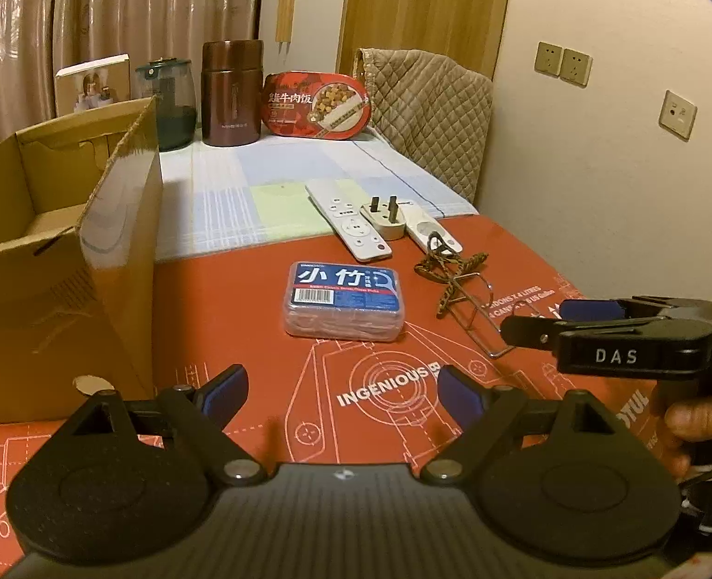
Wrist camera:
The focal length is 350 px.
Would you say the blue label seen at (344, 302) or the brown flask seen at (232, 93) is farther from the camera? The brown flask sits farther back.
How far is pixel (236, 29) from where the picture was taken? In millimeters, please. I'd estimate 1083 mm.
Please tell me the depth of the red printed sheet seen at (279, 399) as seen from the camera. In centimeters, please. That's 20.5 cm.
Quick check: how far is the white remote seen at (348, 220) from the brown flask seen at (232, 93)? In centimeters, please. 35.0 cm or so.
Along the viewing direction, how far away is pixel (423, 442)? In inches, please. Looks like 7.6 in.
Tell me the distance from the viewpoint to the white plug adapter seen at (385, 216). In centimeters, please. I'd estimate 36.9 cm.
